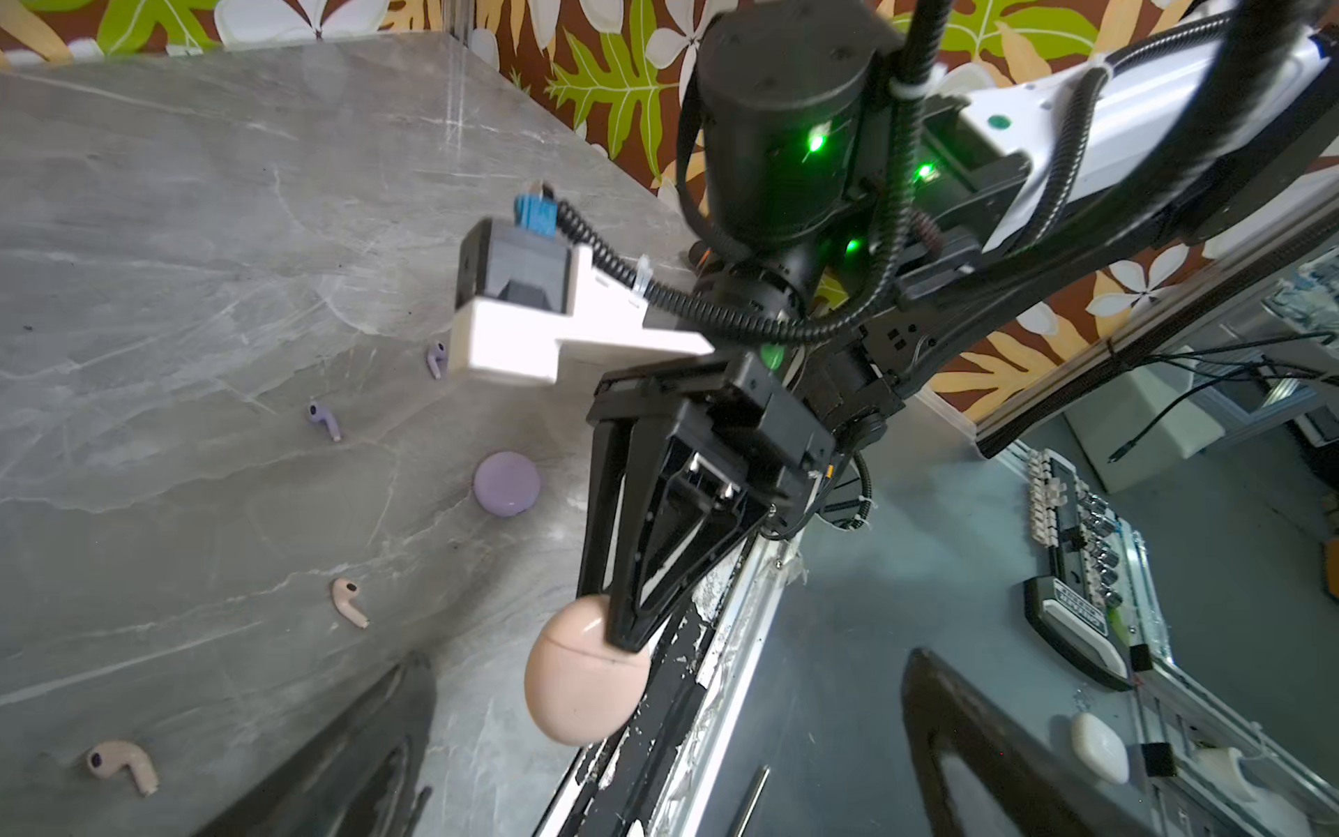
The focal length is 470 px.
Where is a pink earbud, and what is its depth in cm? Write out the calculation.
Pixel: (344, 604)
Opposite edges: (340, 576), (354, 625)
Size in the image = sqrt((354 - 340)^2 + (625 - 576)^2) = 51 px
True size ≈ 3.0 cm
Depth = focal length * true size / size in the image = 470 * 3.0 / 51 = 27.6 cm
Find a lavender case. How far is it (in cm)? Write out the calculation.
Pixel: (508, 484)
Opposite edges: (494, 453), (518, 514)
Size in the image = sqrt((518 - 494)^2 + (514 - 453)^2) = 66 px
True size ≈ 4.9 cm
Depth = focal length * true size / size in the image = 470 * 4.9 / 66 = 34.9 cm
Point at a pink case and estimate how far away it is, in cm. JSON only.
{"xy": [581, 682], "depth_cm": 16.9}
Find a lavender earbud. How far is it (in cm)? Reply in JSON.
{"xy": [326, 418], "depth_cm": 35.1}
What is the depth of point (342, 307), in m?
0.410
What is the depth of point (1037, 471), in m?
0.690
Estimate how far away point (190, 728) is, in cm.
24.6
